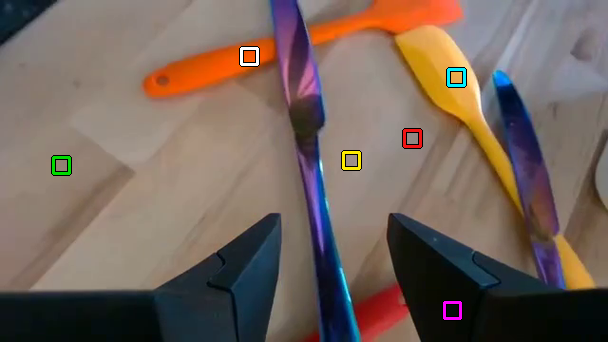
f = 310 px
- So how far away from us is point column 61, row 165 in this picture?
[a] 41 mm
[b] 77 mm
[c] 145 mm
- [c]
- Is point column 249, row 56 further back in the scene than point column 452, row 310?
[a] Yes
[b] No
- [a]
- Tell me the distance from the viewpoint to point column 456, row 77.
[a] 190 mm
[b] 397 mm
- [a]
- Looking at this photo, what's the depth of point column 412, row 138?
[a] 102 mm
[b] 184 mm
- [b]
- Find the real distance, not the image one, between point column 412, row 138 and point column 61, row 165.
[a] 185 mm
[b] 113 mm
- [a]
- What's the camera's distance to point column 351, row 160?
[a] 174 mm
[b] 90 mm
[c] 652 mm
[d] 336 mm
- [a]
